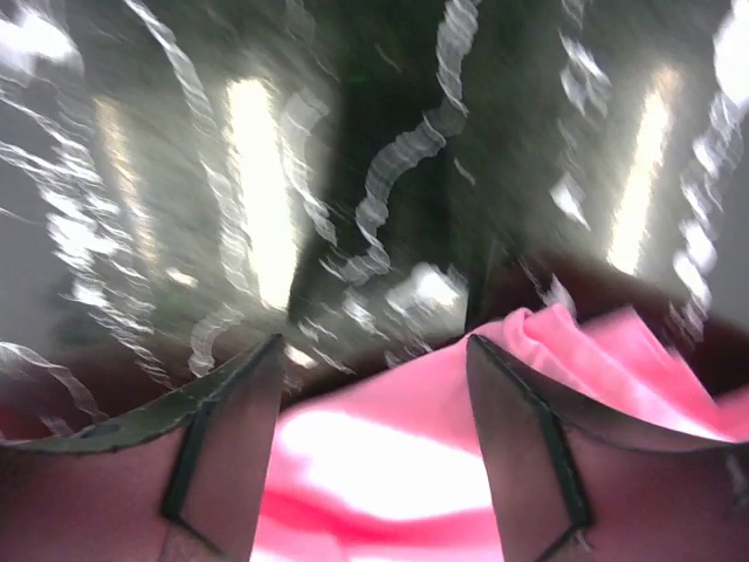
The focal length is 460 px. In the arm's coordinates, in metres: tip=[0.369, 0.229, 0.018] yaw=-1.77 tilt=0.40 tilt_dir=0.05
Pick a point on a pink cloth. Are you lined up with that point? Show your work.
Pink cloth: pixel (378, 477)
Where the gripper would land: (376, 332)
Offset right in the image ≈ 0.002 m
Offset up in the image ≈ -0.056 m
Image right, in the arm's axes = (cos(yaw), sin(yaw)) = (cos(-1.77), sin(-1.77)) = (-0.198, -0.980)
Image up, in the arm's axes = (-sin(yaw), cos(yaw)) = (0.980, -0.198)
Move = offset right × image right + offset up × image up = 0.002 × (-0.198, -0.980) + (-0.056) × (0.980, -0.198) = (-0.055, 0.009) m
Goal = tip + move = (0.369, 0.229) + (-0.055, 0.009) = (0.314, 0.238) m
Length of the move = √((-0.055)² + 0.009²) = 0.056 m
Lined up (within 0.02 m)? 0.056 ≥ 0.02, so no
